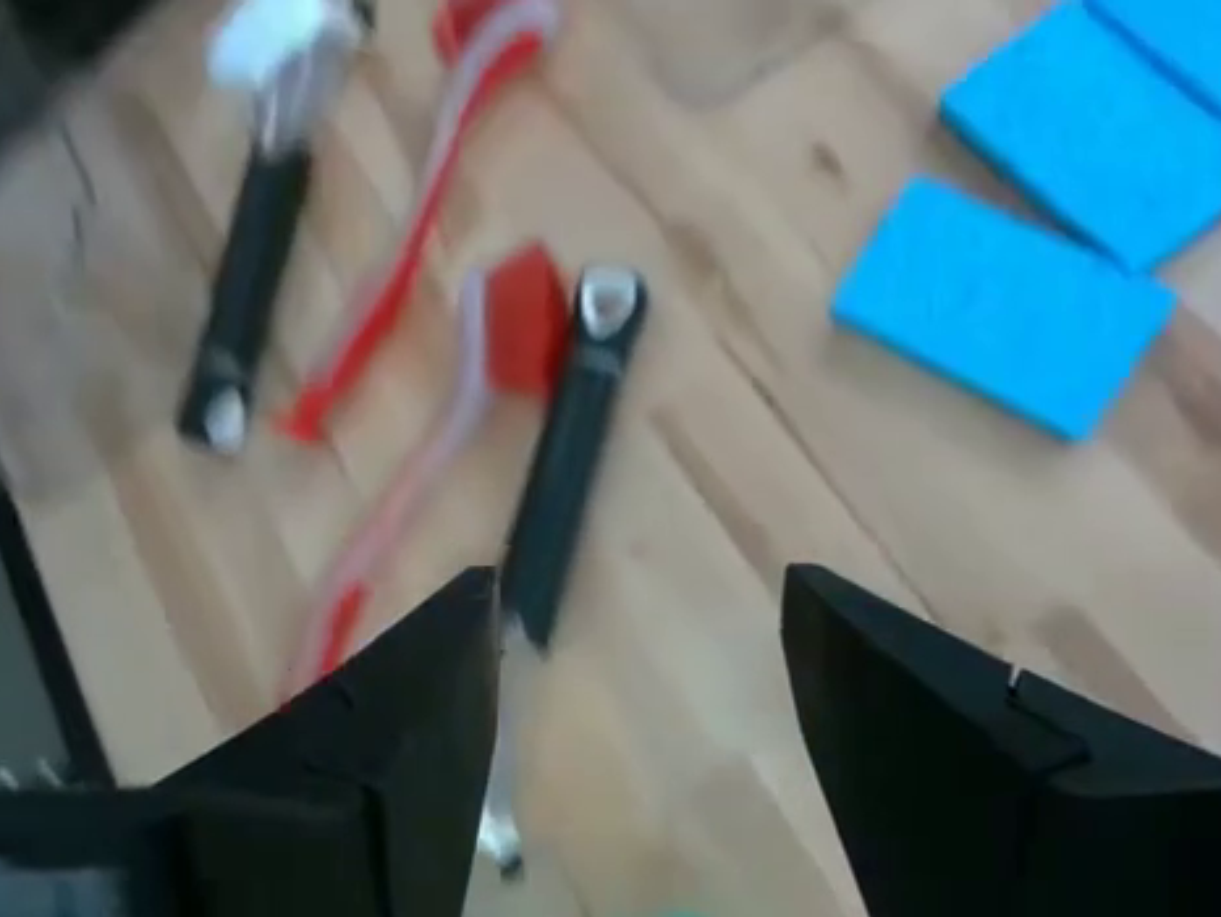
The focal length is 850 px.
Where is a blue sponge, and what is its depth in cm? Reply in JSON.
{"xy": [970, 289], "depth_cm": 32.2}
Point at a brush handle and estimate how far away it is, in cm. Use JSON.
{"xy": [279, 171], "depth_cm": 43.1}
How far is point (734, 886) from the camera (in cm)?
32.4
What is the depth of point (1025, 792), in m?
0.060
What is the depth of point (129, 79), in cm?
51.7
